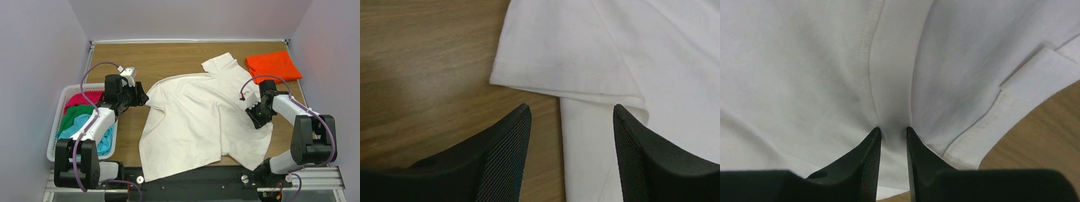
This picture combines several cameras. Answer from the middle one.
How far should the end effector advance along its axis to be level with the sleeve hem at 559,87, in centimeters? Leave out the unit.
6.4

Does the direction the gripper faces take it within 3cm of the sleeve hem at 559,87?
No

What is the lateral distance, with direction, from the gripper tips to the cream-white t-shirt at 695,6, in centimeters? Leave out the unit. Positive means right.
12.5

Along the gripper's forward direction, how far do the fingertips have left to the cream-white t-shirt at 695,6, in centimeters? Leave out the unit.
16.0

